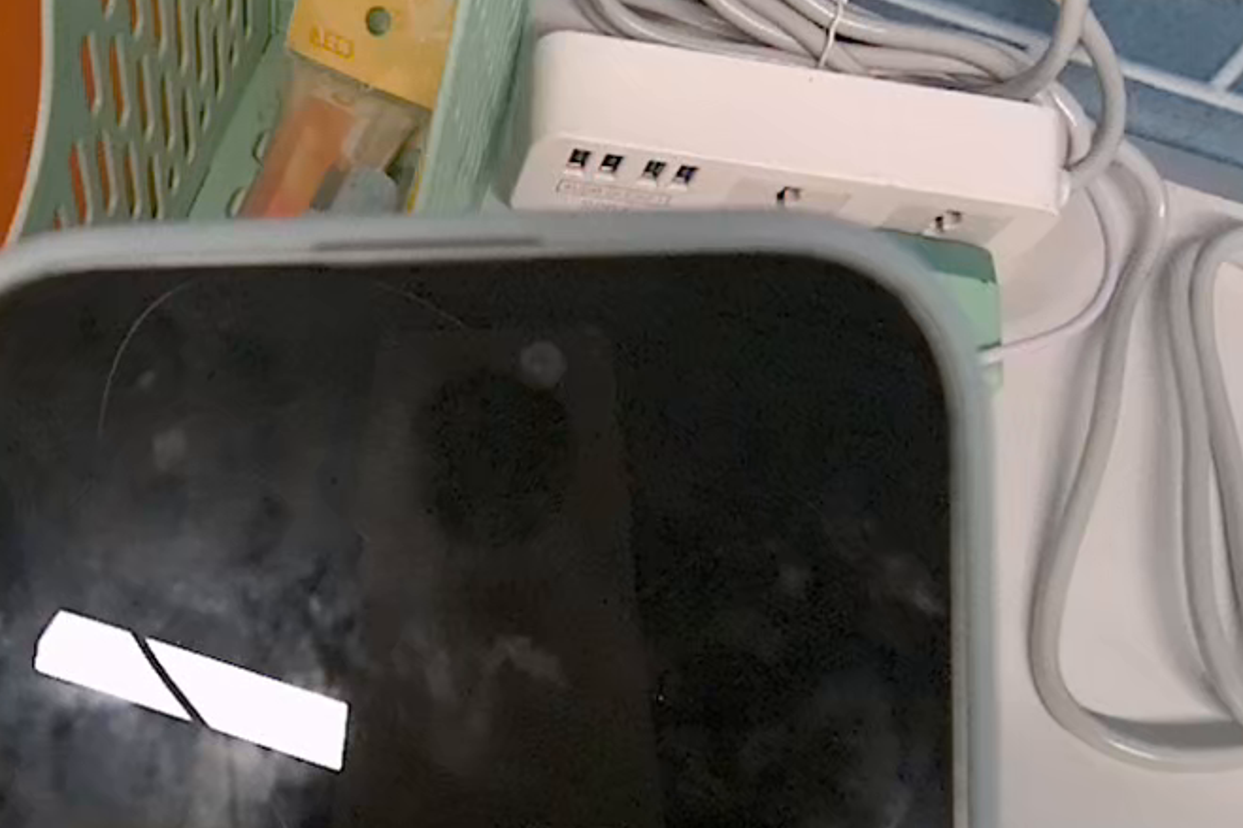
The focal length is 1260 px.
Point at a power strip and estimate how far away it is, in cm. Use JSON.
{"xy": [661, 127], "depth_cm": 35.5}
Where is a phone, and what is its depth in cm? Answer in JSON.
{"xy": [270, 472], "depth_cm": 8.0}
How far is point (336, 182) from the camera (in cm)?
37.0
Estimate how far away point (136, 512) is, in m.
0.080
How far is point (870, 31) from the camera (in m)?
0.411
